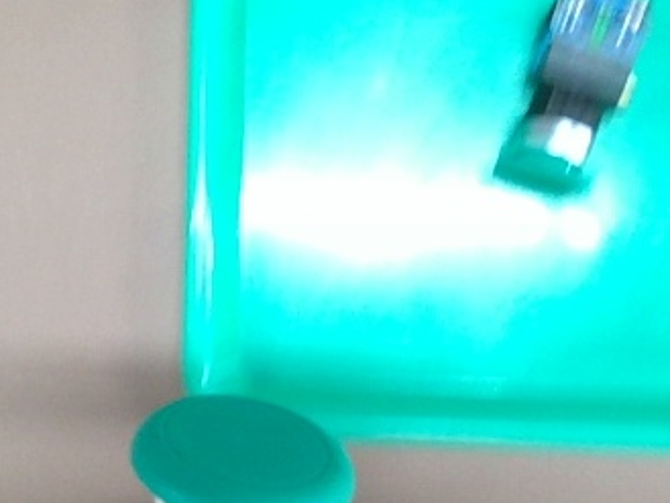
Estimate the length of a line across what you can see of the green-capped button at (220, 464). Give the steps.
True span ≈ 3.9 cm
Endpoints: (132, 452), (354, 483)
Span in the image = √((354 − 132)² + (483 − 452)²) = 224 px
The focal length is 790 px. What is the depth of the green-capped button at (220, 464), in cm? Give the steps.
Distance from the camera = focal length × true span / span in the image = 790 × 3.9 / 224 = 13.8 cm
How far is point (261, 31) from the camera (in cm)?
33.1
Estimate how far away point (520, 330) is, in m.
0.33
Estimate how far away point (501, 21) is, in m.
0.32
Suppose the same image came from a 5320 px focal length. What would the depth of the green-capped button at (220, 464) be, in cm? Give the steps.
Distance from the camera = focal length × true span / span in the image = 5320 × 3.9 / 224 = 92.6 cm
